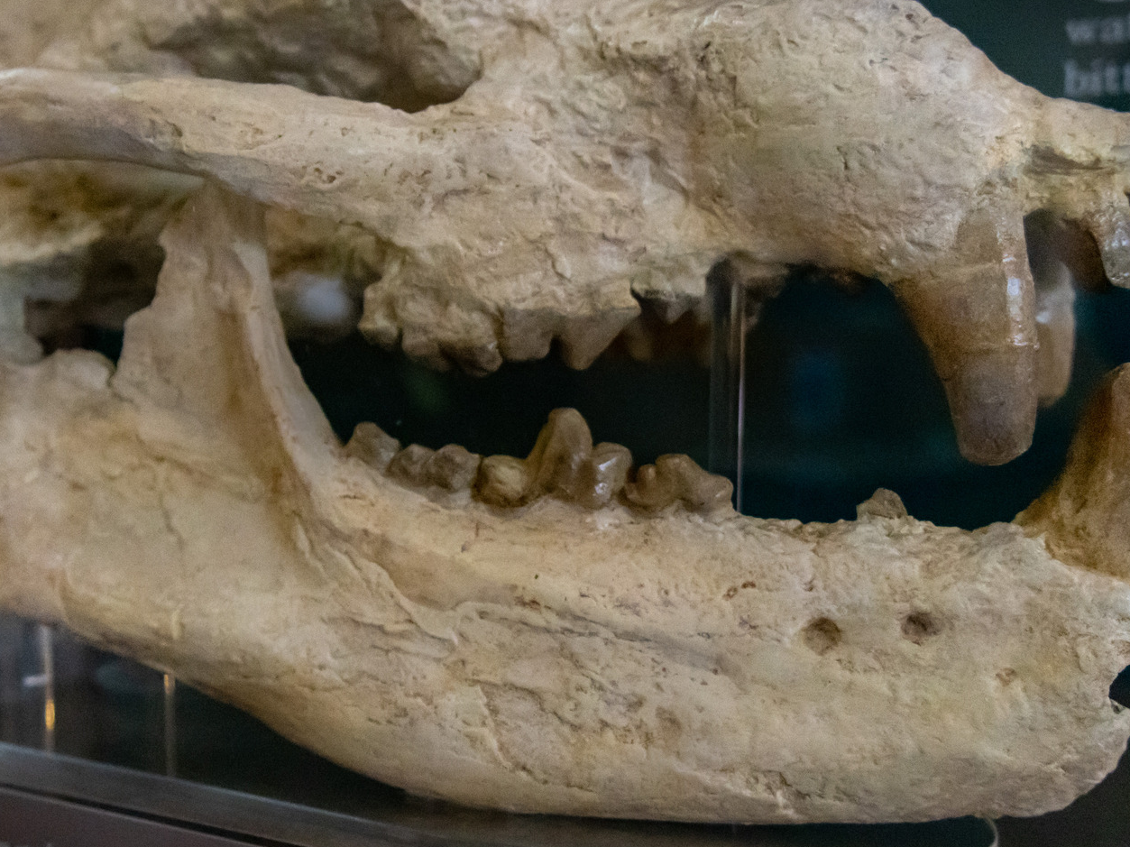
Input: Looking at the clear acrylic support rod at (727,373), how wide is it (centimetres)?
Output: 0.9 cm
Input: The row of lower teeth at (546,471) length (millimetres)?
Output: 96 mm
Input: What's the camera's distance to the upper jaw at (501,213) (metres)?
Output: 0.471 m
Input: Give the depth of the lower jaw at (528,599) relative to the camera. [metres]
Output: 0.465 m
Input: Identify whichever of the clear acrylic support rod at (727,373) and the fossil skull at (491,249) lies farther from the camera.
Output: the clear acrylic support rod
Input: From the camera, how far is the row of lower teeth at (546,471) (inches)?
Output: 19.0 in
